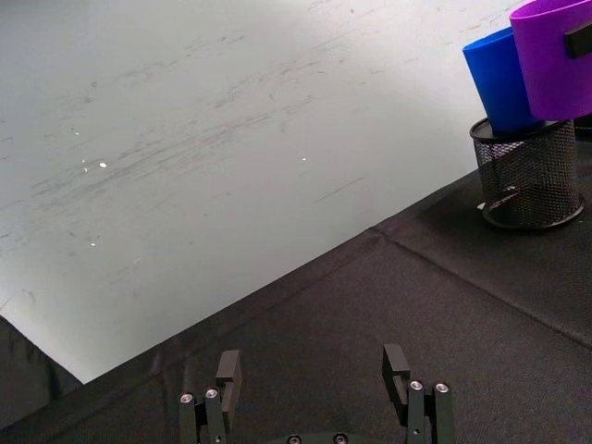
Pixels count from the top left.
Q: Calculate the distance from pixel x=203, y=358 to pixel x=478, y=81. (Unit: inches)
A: ~14.9 in
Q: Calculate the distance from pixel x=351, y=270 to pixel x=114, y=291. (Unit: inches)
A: ~19.3 in
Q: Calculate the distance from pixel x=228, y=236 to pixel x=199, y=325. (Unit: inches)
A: ~11.6 in
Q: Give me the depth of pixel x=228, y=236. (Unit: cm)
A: ~71.0 cm
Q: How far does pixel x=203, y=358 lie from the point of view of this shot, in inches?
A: ~14.7 in
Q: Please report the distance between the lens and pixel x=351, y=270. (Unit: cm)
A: ~41.0 cm
